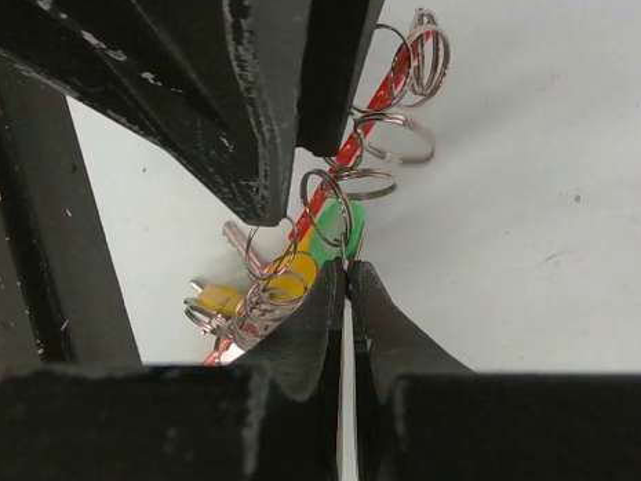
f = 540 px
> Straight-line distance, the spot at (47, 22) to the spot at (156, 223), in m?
As the crow flies, the spot at (47, 22) to the spot at (156, 223) is 0.185 m.
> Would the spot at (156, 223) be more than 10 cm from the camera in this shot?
Yes
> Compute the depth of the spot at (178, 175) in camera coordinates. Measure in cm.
In camera coordinates, the spot at (178, 175) has a depth of 27.9 cm.
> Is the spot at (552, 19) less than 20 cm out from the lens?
No
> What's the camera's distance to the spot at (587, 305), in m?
From the viewpoint of this photo, the spot at (587, 305) is 0.294 m away.
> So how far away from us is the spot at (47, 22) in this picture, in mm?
From the lens, the spot at (47, 22) is about 98 mm away.
